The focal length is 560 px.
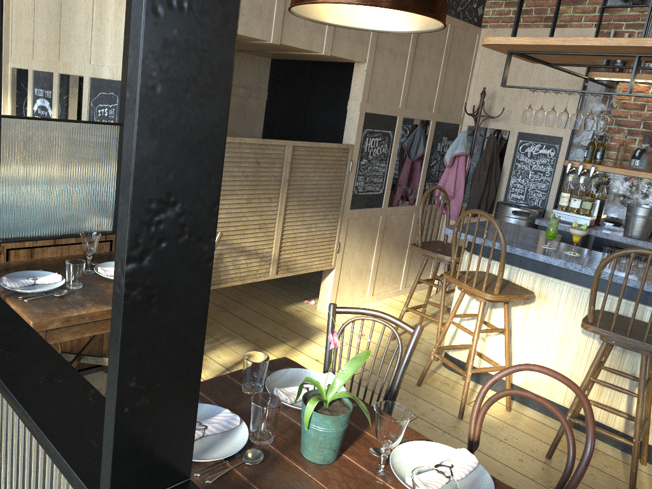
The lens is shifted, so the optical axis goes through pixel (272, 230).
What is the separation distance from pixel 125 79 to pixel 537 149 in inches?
143

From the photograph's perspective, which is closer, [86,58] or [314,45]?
[86,58]

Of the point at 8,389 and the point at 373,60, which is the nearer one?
the point at 8,389

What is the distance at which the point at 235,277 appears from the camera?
3816 millimetres

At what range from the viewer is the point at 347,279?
471cm

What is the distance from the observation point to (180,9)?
0.79 feet

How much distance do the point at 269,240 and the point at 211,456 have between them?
255 centimetres

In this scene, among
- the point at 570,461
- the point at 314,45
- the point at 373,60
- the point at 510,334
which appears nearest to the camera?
the point at 570,461

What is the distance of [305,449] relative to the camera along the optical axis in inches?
58.8

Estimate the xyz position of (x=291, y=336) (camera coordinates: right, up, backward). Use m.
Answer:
(0.14, -0.78, -4.09)

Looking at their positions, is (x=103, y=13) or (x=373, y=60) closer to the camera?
(x=103, y=13)

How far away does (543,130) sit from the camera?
4.82 m

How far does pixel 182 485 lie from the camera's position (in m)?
0.31

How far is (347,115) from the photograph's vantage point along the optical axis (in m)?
4.34

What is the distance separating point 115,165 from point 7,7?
6.32 feet

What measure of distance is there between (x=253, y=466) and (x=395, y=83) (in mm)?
3673

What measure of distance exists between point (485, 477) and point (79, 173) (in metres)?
2.32

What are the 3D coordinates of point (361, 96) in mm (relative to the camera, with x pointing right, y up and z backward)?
(667, 1009, -4237)

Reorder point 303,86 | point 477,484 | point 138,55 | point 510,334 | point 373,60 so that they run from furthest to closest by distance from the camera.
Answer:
point 303,86, point 373,60, point 510,334, point 477,484, point 138,55

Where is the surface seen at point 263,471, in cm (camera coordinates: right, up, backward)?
(-2, -61, -143)

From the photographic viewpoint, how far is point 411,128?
15.7 ft

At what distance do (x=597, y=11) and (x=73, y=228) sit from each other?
4316 millimetres

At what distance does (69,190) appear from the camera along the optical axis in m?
2.89
